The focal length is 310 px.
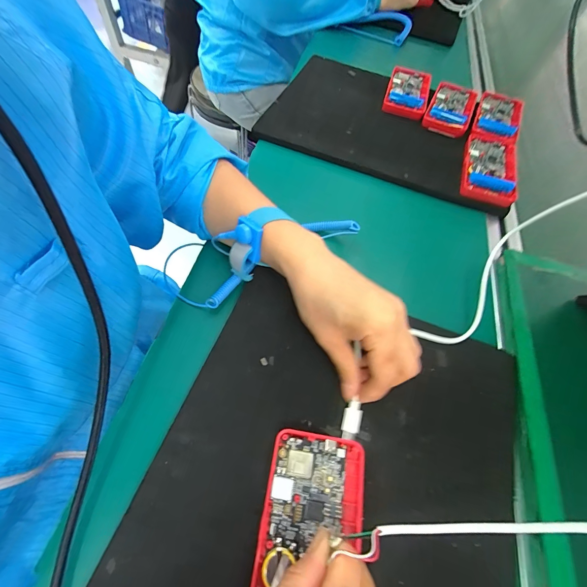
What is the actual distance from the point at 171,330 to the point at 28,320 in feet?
0.405

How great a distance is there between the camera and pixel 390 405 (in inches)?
9.52

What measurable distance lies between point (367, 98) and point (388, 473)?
1.606 feet

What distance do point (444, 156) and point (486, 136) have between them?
7.3cm

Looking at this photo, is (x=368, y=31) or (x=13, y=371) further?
(x=368, y=31)

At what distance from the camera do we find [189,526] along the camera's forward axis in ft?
0.633

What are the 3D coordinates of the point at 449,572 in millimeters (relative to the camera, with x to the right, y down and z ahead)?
(100, 179, 196)

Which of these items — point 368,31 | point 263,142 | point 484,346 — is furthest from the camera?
point 368,31

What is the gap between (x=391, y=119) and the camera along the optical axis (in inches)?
17.87

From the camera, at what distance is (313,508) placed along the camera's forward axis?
19.9 centimetres

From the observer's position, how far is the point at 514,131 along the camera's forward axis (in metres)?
0.433

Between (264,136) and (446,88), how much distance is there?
0.317 m

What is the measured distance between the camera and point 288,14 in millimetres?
577

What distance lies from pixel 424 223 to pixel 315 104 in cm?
23.6

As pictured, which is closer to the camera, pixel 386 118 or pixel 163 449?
pixel 163 449

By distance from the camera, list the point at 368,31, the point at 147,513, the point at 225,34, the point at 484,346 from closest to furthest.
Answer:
the point at 147,513, the point at 484,346, the point at 368,31, the point at 225,34

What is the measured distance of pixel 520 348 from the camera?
0.927 feet

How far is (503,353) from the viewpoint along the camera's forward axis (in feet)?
0.904

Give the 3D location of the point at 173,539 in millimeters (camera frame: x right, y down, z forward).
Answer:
(-74, 152, 189)

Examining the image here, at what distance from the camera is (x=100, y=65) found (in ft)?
0.575

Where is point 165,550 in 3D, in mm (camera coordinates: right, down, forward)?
(-78, 157, 187)

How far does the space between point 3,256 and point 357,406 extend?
0.766ft

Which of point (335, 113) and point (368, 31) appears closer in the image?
point (335, 113)
